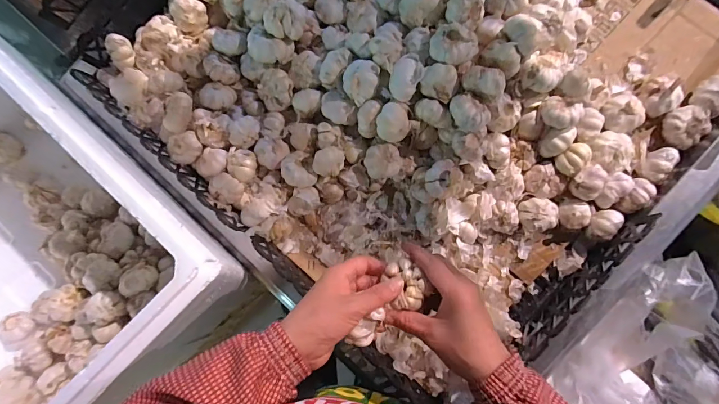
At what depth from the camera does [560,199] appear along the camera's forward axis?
0.554m

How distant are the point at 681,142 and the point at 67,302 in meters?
0.974

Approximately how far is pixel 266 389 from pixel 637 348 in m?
0.470

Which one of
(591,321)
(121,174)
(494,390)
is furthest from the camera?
(591,321)

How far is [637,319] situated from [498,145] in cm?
28.6

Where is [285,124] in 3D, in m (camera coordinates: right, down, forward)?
(-0.119, -0.125, 0.590)

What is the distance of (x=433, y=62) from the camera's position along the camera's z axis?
0.506m

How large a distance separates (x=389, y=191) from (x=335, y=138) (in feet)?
0.398

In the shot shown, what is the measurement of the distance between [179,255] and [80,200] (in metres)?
0.405

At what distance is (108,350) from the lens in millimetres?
393

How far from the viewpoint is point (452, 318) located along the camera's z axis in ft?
1.107

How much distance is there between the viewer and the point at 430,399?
50.9 centimetres

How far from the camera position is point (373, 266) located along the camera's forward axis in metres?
0.404

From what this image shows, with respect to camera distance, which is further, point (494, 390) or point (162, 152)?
point (162, 152)

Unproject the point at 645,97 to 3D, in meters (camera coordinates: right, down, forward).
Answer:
(0.432, -0.158, 0.556)

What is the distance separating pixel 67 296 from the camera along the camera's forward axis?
58.8 centimetres

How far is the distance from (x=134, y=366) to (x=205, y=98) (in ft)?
1.239

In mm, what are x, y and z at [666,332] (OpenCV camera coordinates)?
(381, 162, 457)

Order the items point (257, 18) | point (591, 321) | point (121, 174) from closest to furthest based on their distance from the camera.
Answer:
point (121, 174)
point (591, 321)
point (257, 18)

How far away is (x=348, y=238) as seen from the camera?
1.943 ft

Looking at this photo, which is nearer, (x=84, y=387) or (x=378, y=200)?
(x=84, y=387)

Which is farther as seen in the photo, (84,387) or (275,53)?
(275,53)

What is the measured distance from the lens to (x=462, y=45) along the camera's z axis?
48.6 centimetres
